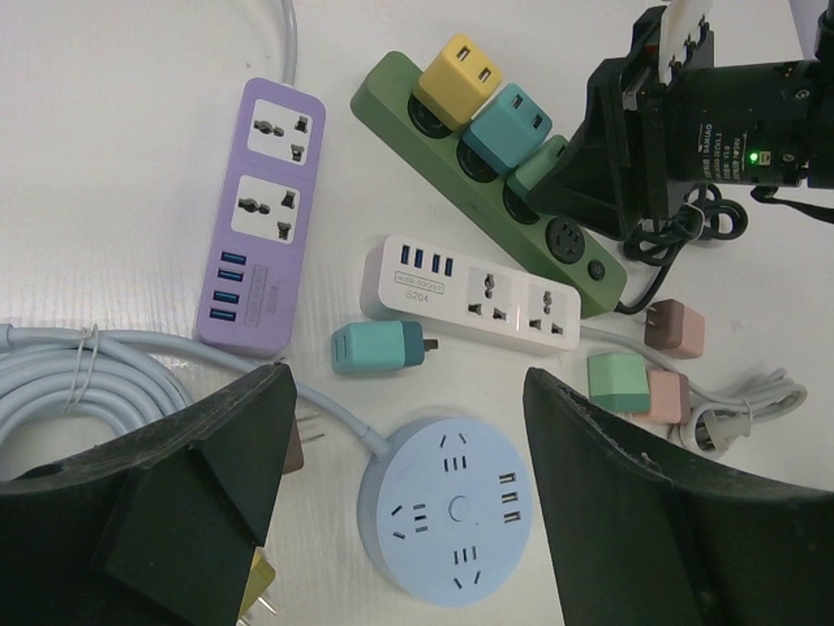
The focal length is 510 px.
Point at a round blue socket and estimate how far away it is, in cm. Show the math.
Pixel: (445, 514)
Edges: (357, 511), (531, 511)
Size in pixels = 531 - 357 = 174 px
True size ≈ 11.0 cm
Depth = focal length × true size / size in pixels = 510 × 11.0 / 174 = 32.2 cm
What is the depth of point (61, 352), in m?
0.227
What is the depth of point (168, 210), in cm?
28.7
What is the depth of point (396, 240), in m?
0.316
